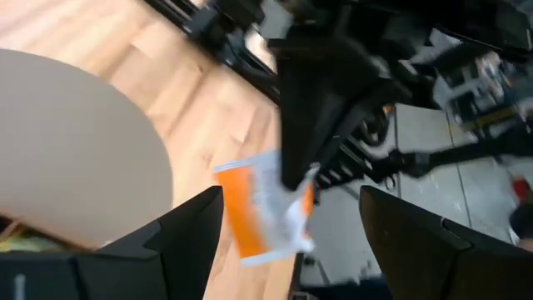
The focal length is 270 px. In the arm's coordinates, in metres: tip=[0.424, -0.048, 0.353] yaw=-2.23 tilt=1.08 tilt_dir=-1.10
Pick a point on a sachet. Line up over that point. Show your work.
Sachet: at (265, 204)
Where the gripper would land: (107, 284)
Error right in the picture ≈ 0.018 m
Error up in the picture ≈ 0.015 m
Picture right, in the arm's axes = (cos(yaw), sin(yaw)) = (cos(-2.23), sin(-2.23)) = (-0.612, -0.790)
Picture up, in the arm's axes = (-sin(yaw), cos(yaw)) = (0.790, -0.612)
Move = error right × picture right + error up × picture up = 0.018 × (-0.612, -0.790) + 0.015 × (0.790, -0.612) = (0.001, -0.023) m
Target = tip + move = (0.424, -0.048) + (0.001, -0.023) = (0.425, -0.071) m
Length of the move = √(0.001² + (-0.023)²) = 0.023 m
Lined up before moving (within 0.02 m)? 0.023 ≥ 0.02, so no
